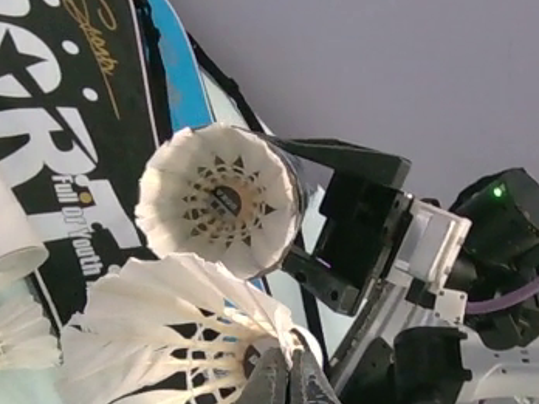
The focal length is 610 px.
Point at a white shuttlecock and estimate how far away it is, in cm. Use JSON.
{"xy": [223, 198], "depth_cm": 27.1}
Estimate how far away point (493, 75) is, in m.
0.761
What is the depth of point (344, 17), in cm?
80.2
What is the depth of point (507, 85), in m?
0.761
